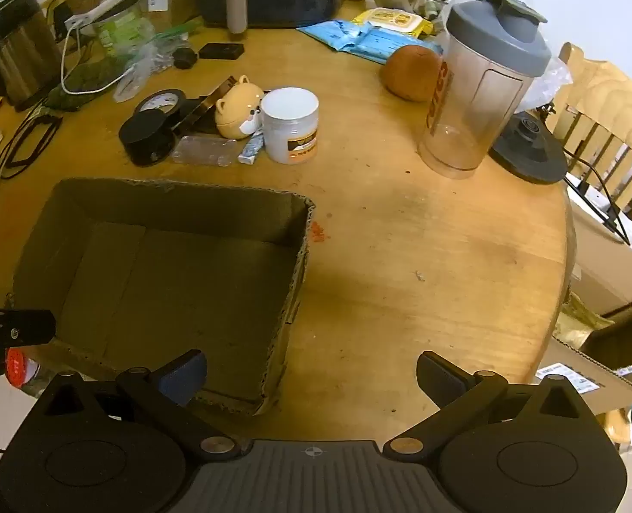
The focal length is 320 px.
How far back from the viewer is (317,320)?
0.249m

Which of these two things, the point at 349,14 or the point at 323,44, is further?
the point at 349,14

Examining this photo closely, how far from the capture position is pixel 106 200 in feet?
0.787

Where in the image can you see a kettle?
[13,52]

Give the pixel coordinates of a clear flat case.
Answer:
(205, 150)

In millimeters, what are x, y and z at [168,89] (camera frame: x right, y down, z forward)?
(-195, -227, 358)

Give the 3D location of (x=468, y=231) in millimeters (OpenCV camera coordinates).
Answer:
(149, -26, 291)

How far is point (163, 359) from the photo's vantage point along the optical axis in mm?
224

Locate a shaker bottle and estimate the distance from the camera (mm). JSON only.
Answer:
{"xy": [484, 84], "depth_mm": 209}

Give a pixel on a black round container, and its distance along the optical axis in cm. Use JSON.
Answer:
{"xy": [146, 140], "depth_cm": 28.5}

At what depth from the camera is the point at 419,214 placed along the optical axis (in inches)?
11.70

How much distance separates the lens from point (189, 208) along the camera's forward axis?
9.39 inches

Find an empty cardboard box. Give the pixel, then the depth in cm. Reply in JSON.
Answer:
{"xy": [76, 200], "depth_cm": 24.0}

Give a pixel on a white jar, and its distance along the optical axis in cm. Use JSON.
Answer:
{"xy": [290, 123], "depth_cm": 26.8}

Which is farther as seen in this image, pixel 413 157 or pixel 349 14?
pixel 349 14

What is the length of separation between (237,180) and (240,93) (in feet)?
0.307

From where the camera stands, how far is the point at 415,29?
415 mm

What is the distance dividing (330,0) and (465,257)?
0.501 m

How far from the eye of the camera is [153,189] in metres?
0.220

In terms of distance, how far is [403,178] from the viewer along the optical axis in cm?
31.6

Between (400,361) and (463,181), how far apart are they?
20.7 centimetres

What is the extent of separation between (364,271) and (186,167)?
0.215 m

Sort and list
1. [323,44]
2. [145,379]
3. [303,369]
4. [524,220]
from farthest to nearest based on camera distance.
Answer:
[323,44] → [524,220] → [303,369] → [145,379]
